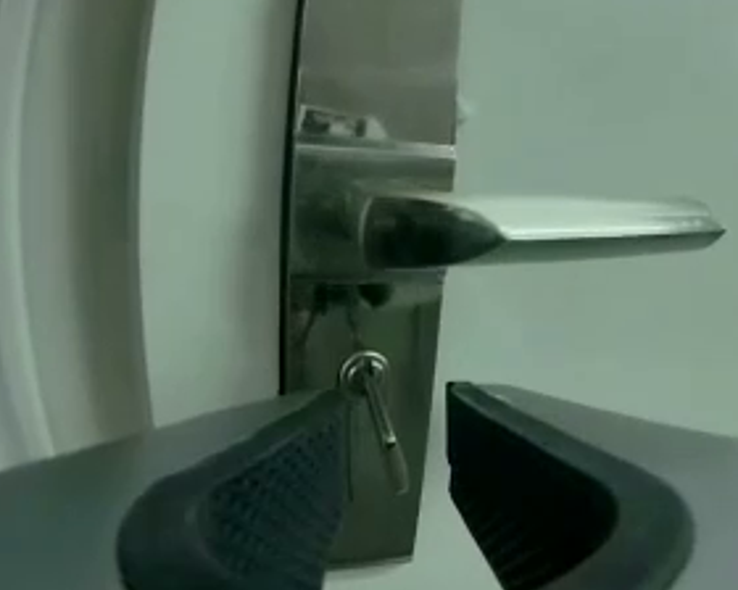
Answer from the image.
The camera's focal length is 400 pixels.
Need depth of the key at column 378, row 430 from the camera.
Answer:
Approximately 18.4cm.
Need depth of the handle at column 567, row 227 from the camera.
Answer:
Approximately 10.4cm.
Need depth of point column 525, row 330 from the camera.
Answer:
Approximately 19.4cm.
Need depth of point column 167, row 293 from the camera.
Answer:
Approximately 15.5cm.
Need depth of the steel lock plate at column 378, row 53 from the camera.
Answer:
Approximately 13.2cm.
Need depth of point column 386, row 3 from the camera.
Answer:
Approximately 12.6cm.
